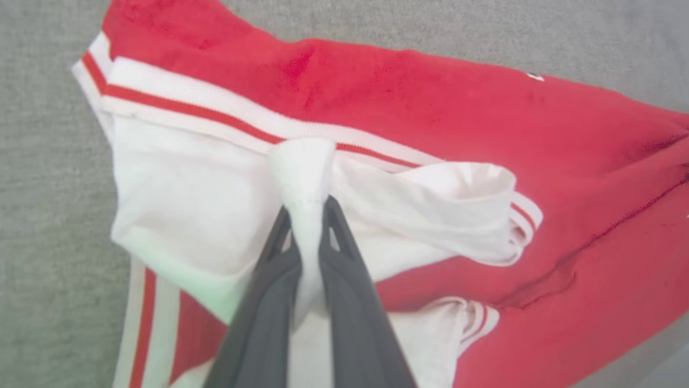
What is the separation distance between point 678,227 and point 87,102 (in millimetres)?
357

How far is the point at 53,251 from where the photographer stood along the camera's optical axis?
0.353ft

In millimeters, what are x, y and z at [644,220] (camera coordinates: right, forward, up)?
(196, 237, -17)

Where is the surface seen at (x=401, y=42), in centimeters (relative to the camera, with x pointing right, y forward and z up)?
(2.9, 18.0, 7.8)

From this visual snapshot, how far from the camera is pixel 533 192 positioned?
0.634 feet

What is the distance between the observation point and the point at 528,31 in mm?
225

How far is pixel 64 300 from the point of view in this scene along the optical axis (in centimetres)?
10.7

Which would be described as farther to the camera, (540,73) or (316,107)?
(540,73)

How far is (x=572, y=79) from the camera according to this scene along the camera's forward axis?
23.2 cm

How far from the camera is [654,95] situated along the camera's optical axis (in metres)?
0.274

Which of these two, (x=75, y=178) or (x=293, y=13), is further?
(x=293, y=13)

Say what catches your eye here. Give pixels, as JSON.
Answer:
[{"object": "white sleeve", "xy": [189, 200]}]

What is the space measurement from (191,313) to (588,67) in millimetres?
282

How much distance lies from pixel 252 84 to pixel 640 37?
1.066 ft

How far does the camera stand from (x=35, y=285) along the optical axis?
104mm

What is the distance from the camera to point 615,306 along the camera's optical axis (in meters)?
0.215

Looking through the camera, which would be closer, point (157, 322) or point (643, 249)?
point (157, 322)

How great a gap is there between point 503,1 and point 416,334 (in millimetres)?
209
